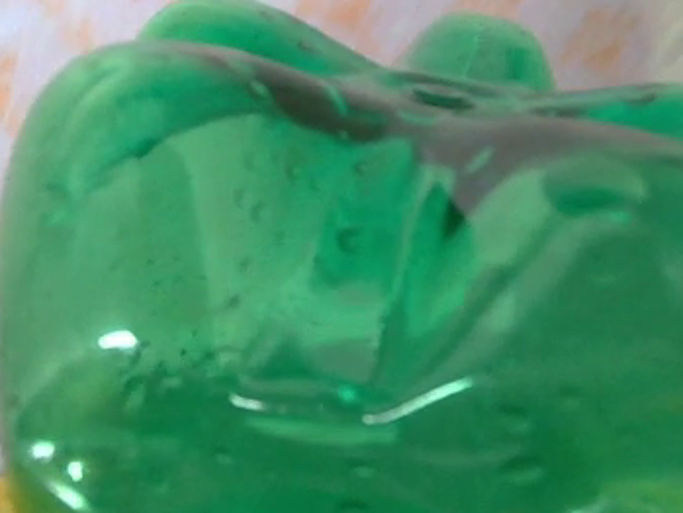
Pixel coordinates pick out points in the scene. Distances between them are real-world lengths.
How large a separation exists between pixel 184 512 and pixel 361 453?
0.045ft

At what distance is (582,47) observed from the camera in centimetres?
51.0

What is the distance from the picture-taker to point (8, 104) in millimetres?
454

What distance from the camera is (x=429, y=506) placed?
5.6cm

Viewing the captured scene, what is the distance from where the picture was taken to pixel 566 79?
52.6 cm

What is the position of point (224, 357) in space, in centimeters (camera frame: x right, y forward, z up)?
(-0.9, 5.7, -0.7)

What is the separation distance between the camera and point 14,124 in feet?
1.527

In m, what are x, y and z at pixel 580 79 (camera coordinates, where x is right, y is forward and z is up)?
(0.168, 0.529, 0.124)

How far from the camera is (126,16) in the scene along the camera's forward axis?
430 mm

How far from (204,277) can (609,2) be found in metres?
0.497

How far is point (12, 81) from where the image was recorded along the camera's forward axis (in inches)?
17.49

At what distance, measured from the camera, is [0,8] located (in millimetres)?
411

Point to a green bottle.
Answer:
(398,369)
